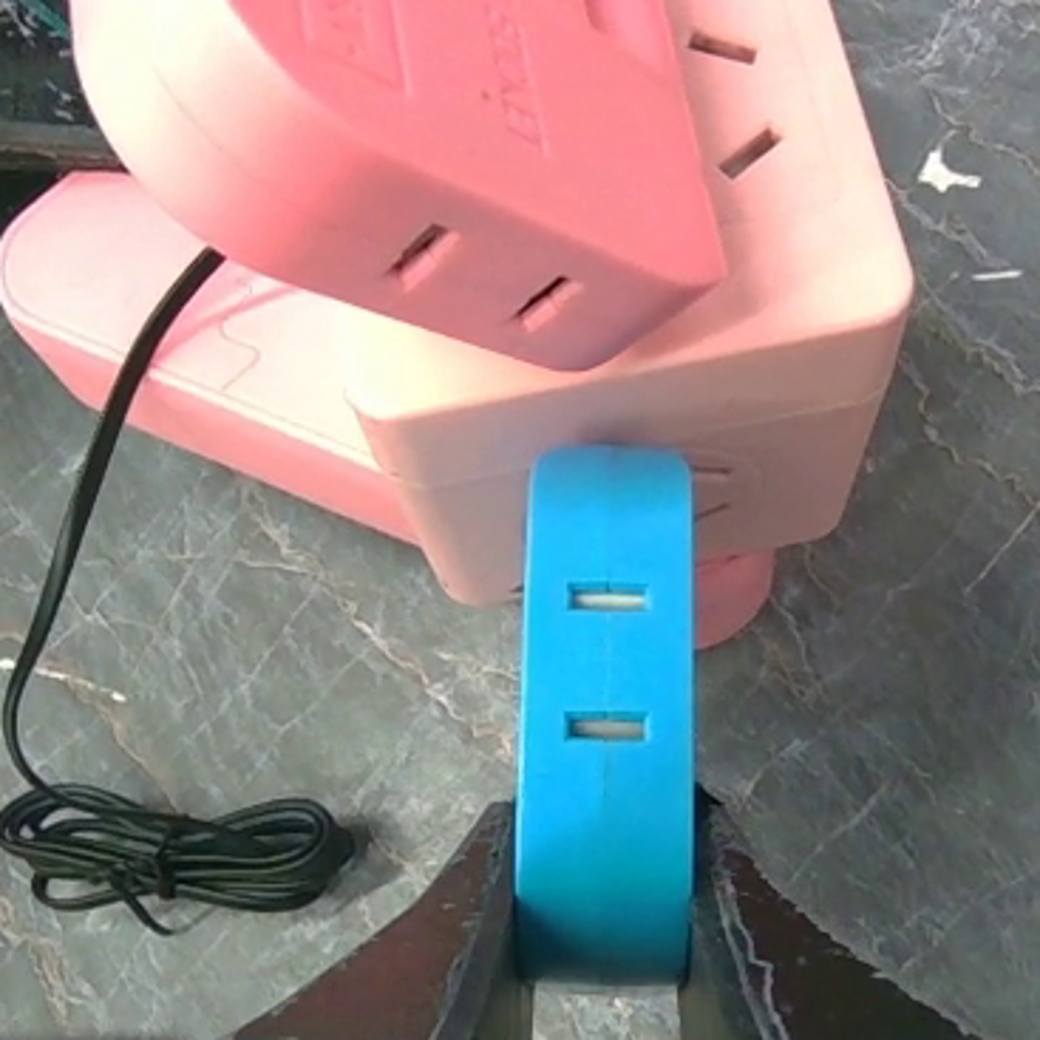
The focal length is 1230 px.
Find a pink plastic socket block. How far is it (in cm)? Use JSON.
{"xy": [429, 154], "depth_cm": 9.0}
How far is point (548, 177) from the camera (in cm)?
9.9
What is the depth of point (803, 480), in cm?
14.7
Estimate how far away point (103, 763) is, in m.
0.230
